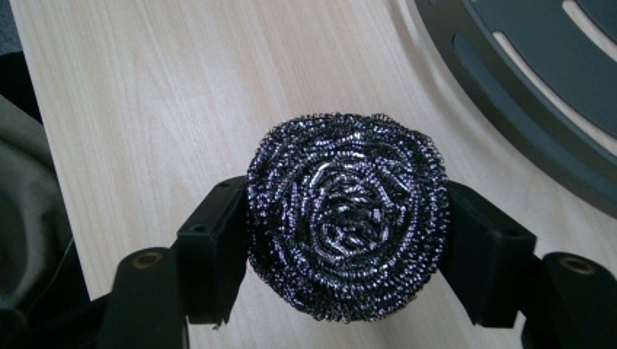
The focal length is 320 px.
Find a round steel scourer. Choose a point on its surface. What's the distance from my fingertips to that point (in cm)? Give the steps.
Where the fingertips would meet: pixel (332, 192), depth ~ 11.2 cm
Round steel scourer: pixel (349, 207), depth ~ 6.7 cm
Ahead = object depth - fingertip depth = 6.7 - 11.2 = -4.5 cm
Right of the fingertips ~ 0.0 cm
Down from the fingertips ~ 0.0 cm
Straight-line distance = sqrt(ahead**2 + right**2 + down**2) = sqrt((-4.5)**2 + 0.0**2 + 0.0**2) = 4.5 cm
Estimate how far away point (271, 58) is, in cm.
18.4
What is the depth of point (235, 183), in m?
0.089
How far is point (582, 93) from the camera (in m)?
0.162
